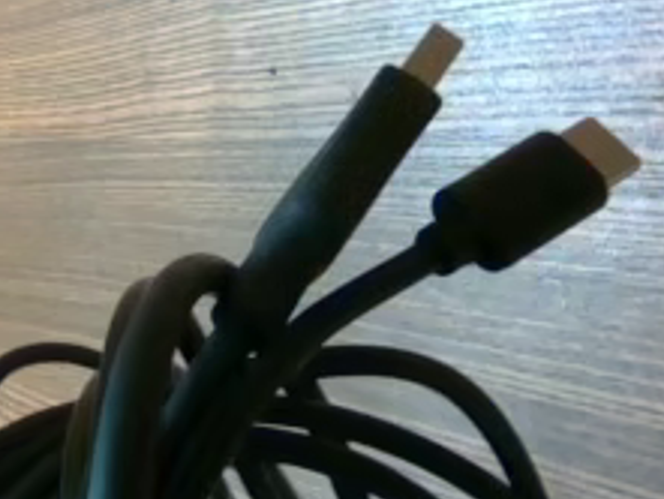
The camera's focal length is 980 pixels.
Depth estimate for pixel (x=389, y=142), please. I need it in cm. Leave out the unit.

10.4

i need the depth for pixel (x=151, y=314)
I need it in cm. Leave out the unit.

8.6

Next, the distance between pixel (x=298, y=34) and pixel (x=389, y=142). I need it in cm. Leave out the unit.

20.8

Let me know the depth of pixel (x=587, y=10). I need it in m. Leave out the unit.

0.242

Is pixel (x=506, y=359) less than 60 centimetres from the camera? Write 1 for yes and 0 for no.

1

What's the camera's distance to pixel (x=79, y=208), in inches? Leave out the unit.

15.8

